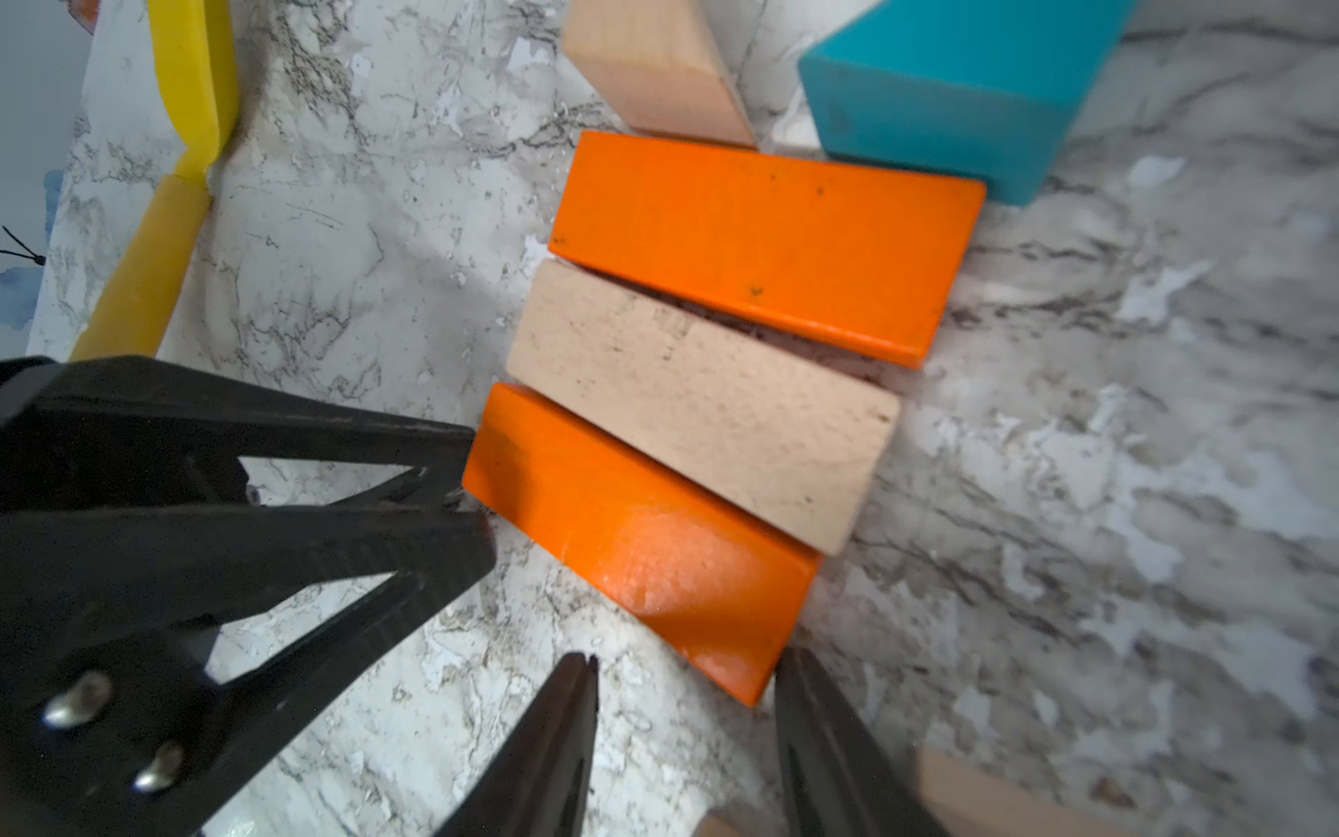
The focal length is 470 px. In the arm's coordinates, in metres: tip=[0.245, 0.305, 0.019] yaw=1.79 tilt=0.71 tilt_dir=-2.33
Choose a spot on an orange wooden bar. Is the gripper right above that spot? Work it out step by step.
Orange wooden bar: pixel (690, 562)
Going straight down, the gripper lands at: (692, 665)
Gap right in the image ~ 0.006 m
Gap up in the image ~ 0.024 m
Image right, in the arm's axes = (cos(yaw), sin(yaw)) = (cos(1.79), sin(1.79)) = (-0.217, 0.976)
Image up, in the arm's axes = (-sin(yaw), cos(yaw)) = (-0.976, -0.217)
Move = gap right * image right + gap up * image up = 0.006 * (-0.217, 0.976) + 0.024 * (-0.976, -0.217) = (-0.025, 0.001) m
Goal = tip + move = (0.245, 0.305) + (-0.025, 0.001) = (0.220, 0.306) m
Length of the move = sqrt((-0.025)**2 + 0.001**2) = 0.025 m
Lined up (within 0.02 m)? 0.025 >= 0.02, so no
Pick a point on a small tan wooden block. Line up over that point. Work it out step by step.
Small tan wooden block: pixel (764, 425)
Going straight down, the gripper lands at: (692, 665)
Gap right in the image ~ 0.021 m
Gap up in the image ~ 0.049 m
Image right, in the arm's axes = (cos(yaw), sin(yaw)) = (cos(1.79), sin(1.79)) = (-0.217, 0.976)
Image up, in the arm's axes = (-sin(yaw), cos(yaw)) = (-0.976, -0.217)
Move = gap right * image right + gap up * image up = 0.021 * (-0.217, 0.976) + 0.049 * (-0.976, -0.217) = (-0.052, 0.010) m
Goal = tip + move = (0.245, 0.305) + (-0.052, 0.010) = (0.193, 0.315) m
Length of the move = sqrt((-0.052)**2 + 0.010**2) = 0.053 m
Lined up before the move (within 0.02 m)? 0.053 >= 0.02, so no
